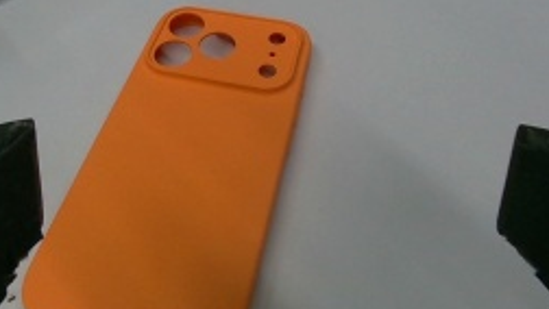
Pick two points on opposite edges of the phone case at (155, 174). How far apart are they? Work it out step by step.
True size ≈ 7.4 cm
Opposite edges: (88, 156), (273, 206)
Size in the image = √((273 − 88)² + (206 − 156)²) = 192 px
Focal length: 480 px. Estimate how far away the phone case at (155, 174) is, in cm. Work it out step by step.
Depth = focal length × true size ÷ size in the image = 480 × 7.4 ÷ 192 = 18.5 cm
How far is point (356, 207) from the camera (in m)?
0.179
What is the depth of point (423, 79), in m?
0.215
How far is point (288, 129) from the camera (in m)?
0.188
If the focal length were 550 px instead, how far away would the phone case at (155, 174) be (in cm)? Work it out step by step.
Depth = focal length × true size ÷ size in the image = 550 × 7.4 ÷ 192 = 21.2 cm
